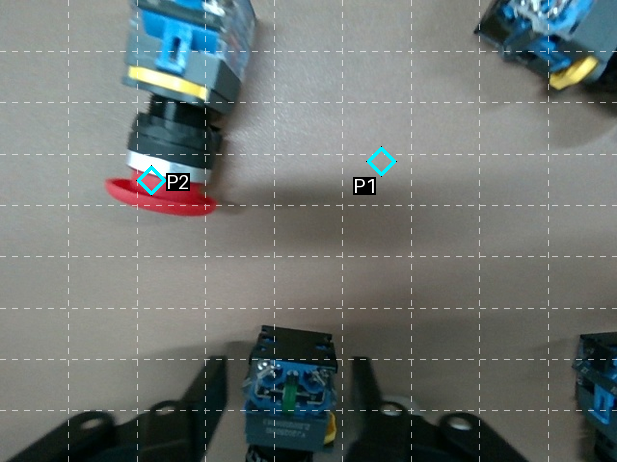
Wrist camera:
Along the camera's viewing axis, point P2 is 125 millimeters out.
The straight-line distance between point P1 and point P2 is 89 millimeters.
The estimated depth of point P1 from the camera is 154 millimeters.
